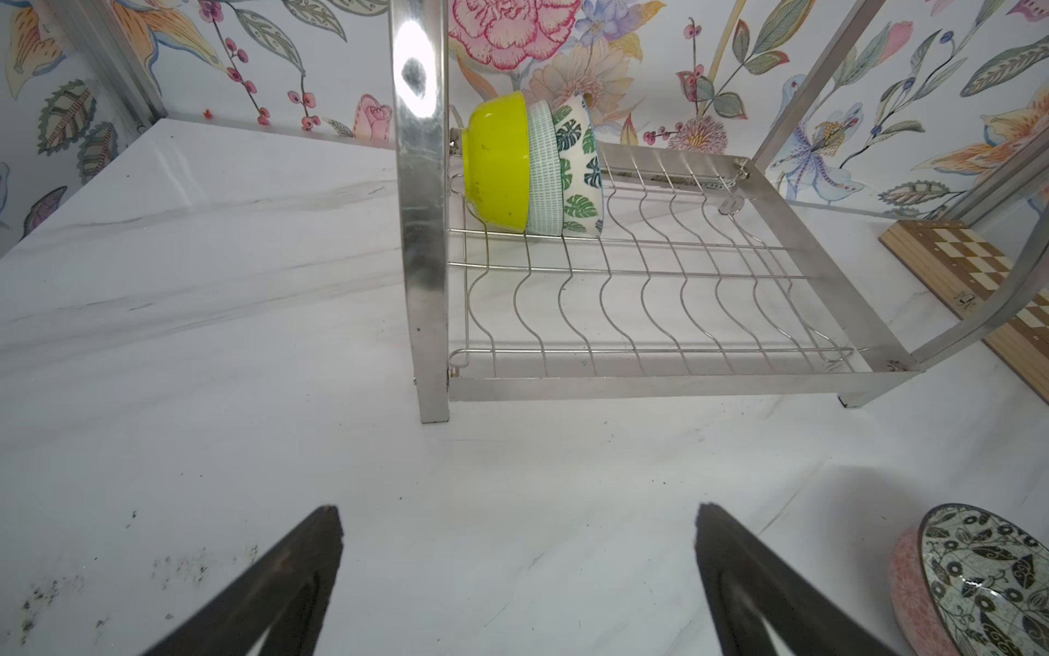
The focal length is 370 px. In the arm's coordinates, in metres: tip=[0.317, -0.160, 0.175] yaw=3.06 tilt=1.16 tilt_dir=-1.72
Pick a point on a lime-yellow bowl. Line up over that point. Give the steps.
Lime-yellow bowl: pixel (497, 130)
Where the gripper would land: (475, 598)
Offset right in the picture ≈ -0.008 m (measured in the arm's xy plane; from this camera angle, the point appears right of the landing spot)
Offset up in the picture ≈ 0.272 m
Picture right, in the arm's axes = (cos(yaw), sin(yaw)) = (cos(3.06), sin(3.06)) = (-0.997, 0.082)
Picture up, in the arm's axes = (-sin(yaw), cos(yaw)) = (-0.082, -0.997)
Move = offset right × picture right + offset up × picture up = -0.008 × (-0.997, 0.082) + 0.272 × (-0.082, -0.997) = (-0.014, -0.272) m
Target = tip + move = (0.317, -0.160) + (-0.014, -0.272) = (0.303, -0.432) m
Distance to move = √((-0.014)² + (-0.272)²) = 0.272 m
Already lined up (within 0.02 m)? 0.272 ≥ 0.02, so no
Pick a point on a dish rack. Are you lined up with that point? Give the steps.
Dish rack: pixel (705, 299)
Where the gripper would land: (475, 598)
Offset right in the picture ≈ 0.229 m
Offset up in the picture ≈ 0.244 m
Picture right, in the arm's axes = (cos(yaw), sin(yaw)) = (cos(3.06), sin(3.06)) = (-0.997, 0.082)
Picture up, in the arm's axes = (-sin(yaw), cos(yaw)) = (-0.082, -0.997)
Move = offset right × picture right + offset up × picture up = 0.229 × (-0.997, 0.082) + 0.244 × (-0.082, -0.997) = (-0.248, -0.224) m
Target = tip + move = (0.317, -0.160) + (-0.248, -0.224) = (0.069, -0.384) m
Distance to move = √((-0.248)² + (-0.224)²) = 0.334 m
Lined up (within 0.02 m)? 0.334 ≥ 0.02, so no
